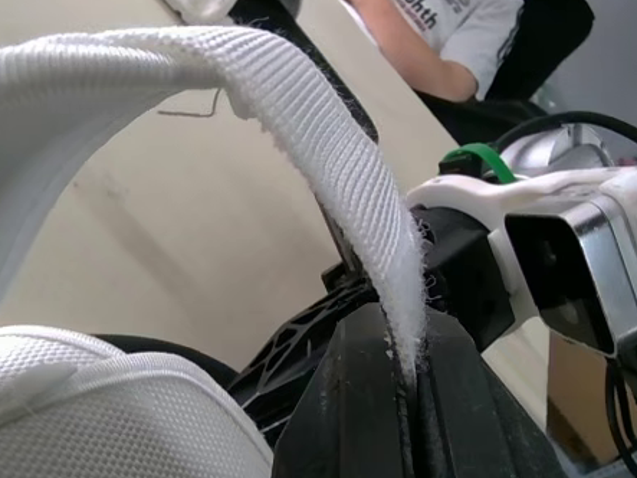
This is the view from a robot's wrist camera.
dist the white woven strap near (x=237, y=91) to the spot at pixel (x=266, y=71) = 5 mm
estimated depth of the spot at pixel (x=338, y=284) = 205 mm
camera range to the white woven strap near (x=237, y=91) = 65 mm
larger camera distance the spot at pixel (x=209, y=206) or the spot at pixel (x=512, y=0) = the spot at pixel (x=512, y=0)
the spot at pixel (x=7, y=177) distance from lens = 76 mm
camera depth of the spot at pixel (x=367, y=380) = 68 mm
